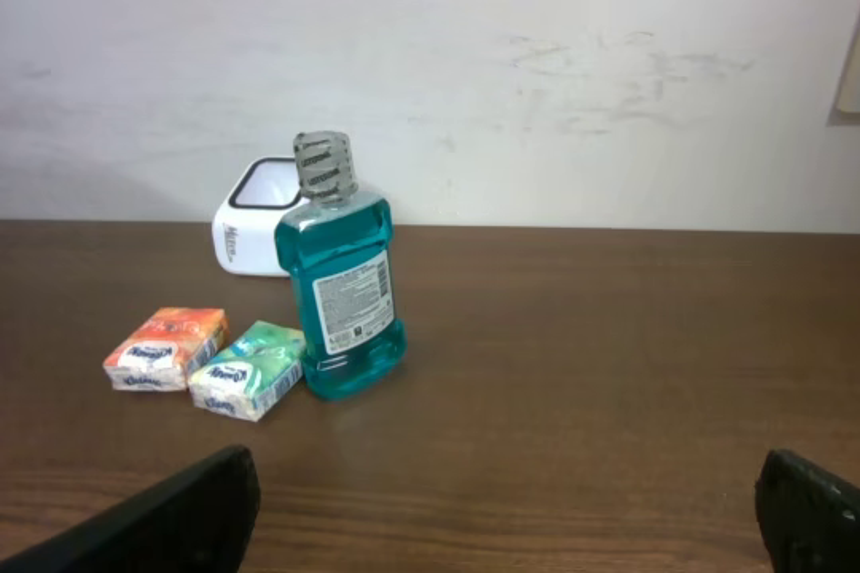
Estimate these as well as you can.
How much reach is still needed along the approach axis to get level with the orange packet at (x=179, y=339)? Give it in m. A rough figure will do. Approximately 0.25m.
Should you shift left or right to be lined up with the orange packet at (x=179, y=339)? Hmm, left.
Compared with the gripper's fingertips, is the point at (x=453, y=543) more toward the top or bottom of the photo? The point at (x=453, y=543) is closer to the bottom edge than the gripper's fingertips.
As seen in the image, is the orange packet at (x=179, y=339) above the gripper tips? Yes.
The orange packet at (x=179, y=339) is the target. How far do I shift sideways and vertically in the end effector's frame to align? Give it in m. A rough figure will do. Shift 0.24m to the left and 0.12m down.
